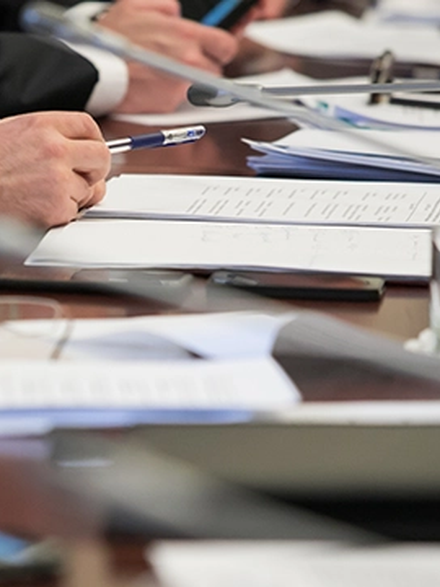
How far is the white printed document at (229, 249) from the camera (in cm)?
292.1
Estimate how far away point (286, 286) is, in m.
2.797
